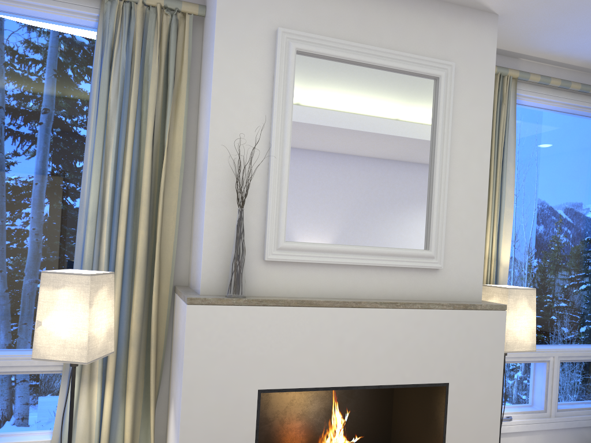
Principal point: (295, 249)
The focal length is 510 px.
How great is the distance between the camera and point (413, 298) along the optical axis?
2312mm

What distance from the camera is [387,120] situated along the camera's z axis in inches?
88.2

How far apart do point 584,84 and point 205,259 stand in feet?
8.18

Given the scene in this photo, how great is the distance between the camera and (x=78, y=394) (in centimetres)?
216

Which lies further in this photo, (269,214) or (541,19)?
(541,19)

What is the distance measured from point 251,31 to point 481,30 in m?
1.11

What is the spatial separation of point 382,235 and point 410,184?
26cm

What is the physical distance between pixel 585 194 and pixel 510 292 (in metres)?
1.20

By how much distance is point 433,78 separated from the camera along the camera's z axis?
2.30 m

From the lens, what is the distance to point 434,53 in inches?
91.4

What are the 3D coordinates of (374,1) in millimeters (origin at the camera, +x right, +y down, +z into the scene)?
(345, -1075, 2219)

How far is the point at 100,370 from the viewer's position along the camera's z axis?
2.16m

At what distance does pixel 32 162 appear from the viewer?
7.29 ft

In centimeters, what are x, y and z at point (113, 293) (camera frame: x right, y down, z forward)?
(-71, 17, 199)

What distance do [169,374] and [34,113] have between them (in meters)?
1.29

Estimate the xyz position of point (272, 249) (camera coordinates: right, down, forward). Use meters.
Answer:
(-0.09, 0.00, 2.06)

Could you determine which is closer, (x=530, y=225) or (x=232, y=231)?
(x=232, y=231)

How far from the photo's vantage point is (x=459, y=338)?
228cm

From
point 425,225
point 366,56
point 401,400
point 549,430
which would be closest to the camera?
point 366,56

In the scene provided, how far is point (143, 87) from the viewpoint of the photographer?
2219mm

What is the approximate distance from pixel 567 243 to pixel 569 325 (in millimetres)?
512

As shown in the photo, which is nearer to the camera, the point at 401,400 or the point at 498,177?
the point at 401,400

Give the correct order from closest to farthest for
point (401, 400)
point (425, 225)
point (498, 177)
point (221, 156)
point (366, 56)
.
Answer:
point (221, 156) → point (366, 56) → point (425, 225) → point (401, 400) → point (498, 177)
